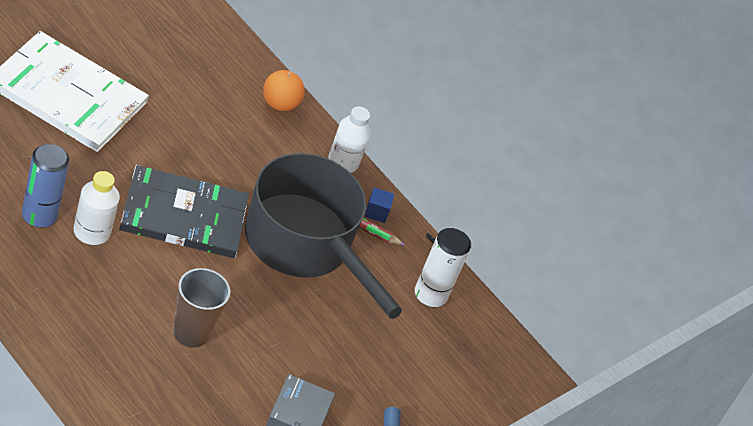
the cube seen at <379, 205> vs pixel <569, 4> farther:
pixel <569, 4>
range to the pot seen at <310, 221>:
10 feet
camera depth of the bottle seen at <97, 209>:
9 feet
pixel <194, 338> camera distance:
9 feet
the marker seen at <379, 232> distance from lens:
10 feet
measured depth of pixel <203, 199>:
10 feet
